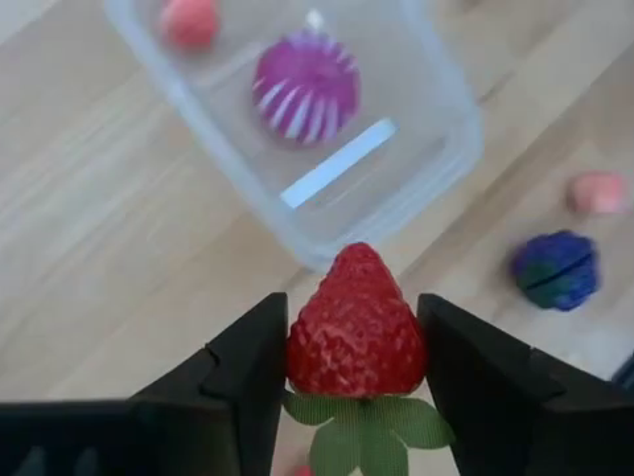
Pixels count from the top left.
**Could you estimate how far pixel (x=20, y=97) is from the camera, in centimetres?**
21.4 cm.

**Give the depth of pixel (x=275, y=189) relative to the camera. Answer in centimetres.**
24.9 cm.

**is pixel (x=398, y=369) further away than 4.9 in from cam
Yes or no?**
No.

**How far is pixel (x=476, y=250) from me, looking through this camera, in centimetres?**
28.6 cm.

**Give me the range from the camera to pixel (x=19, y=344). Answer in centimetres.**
22.1 cm.

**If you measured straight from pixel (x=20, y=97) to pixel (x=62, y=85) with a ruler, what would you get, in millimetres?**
21 mm.

